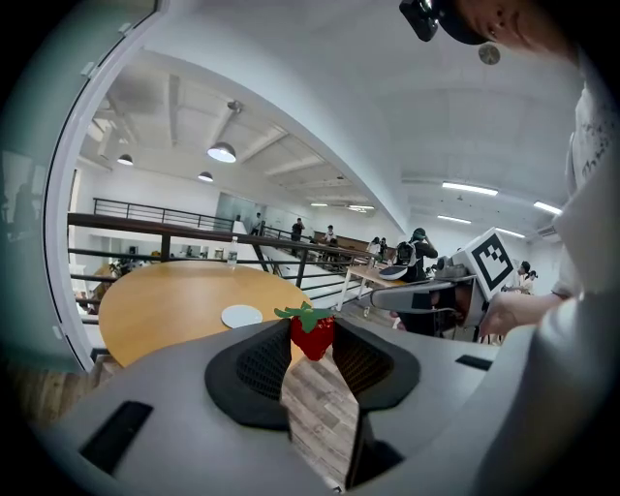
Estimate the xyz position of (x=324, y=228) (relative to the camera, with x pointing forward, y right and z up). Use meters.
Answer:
(6.829, 0.637, 0.889)

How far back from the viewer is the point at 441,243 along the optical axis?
489.8cm

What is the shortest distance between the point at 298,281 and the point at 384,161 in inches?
120.52

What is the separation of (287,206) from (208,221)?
3.79 metres

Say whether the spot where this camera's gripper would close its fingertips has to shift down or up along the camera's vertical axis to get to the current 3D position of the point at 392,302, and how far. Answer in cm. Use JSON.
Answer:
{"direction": "down", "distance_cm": 2.2}

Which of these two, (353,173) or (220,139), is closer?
(353,173)

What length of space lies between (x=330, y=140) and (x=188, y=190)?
5882 millimetres

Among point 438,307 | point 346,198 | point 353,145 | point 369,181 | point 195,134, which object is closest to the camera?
point 438,307

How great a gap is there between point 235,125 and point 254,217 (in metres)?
4.36

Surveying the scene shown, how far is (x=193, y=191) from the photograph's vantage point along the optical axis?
4662 millimetres

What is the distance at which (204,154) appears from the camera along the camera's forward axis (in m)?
4.50

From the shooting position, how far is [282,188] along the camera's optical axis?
7.39 m

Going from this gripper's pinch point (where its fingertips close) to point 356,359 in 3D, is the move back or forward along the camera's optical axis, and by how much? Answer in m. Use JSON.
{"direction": "back", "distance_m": 0.033}

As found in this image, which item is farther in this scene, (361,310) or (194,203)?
(194,203)

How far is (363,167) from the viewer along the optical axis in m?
2.19

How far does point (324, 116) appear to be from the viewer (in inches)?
54.48

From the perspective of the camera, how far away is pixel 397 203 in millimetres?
4057

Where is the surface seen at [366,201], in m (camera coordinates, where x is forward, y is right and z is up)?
(6.148, 2.506, 2.012)

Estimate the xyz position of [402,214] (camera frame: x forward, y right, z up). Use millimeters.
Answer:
(4750, 3341, 1179)

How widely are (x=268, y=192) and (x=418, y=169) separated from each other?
6.46 m

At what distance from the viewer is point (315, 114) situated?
50.75 inches

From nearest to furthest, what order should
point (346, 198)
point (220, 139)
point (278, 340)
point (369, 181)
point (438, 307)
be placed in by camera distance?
1. point (278, 340)
2. point (438, 307)
3. point (369, 181)
4. point (220, 139)
5. point (346, 198)

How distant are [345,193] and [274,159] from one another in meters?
3.30

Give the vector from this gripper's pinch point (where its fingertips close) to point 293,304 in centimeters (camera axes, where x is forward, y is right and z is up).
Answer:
(60.2, -9.7, -24.1)

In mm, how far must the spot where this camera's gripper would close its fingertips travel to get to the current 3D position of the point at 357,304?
2950

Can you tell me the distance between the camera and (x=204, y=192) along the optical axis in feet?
16.43

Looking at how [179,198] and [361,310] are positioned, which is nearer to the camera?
[361,310]
